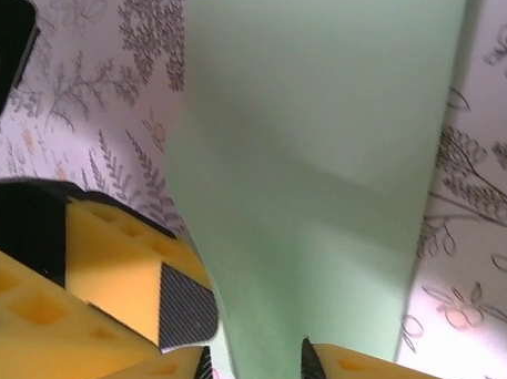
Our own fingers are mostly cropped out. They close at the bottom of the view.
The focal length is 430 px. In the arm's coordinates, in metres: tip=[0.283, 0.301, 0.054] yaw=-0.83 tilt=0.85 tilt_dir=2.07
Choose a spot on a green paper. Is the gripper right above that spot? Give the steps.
Green paper: pixel (322, 36)
Where the gripper would land: (366, 299)
Gap right in the picture ≈ -0.016 m
Gap up in the picture ≈ 0.070 m
Picture right, in the arm's axes = (cos(yaw), sin(yaw)) = (cos(-0.83), sin(-0.83)) = (0.675, -0.738)
Picture up, in the arm's axes = (-sin(yaw), cos(yaw)) = (0.738, 0.675)
Move = gap right × picture right + gap up × picture up = -0.016 × (0.675, -0.738) + 0.070 × (0.738, 0.675) = (0.041, 0.059) m
Goal = tip + move = (0.283, 0.301) + (0.041, 0.059) = (0.324, 0.360) m
Distance to move = √(0.041² + 0.059²) = 0.072 m
Lined up (within 0.02 m)? 0.072 ≥ 0.02, so no
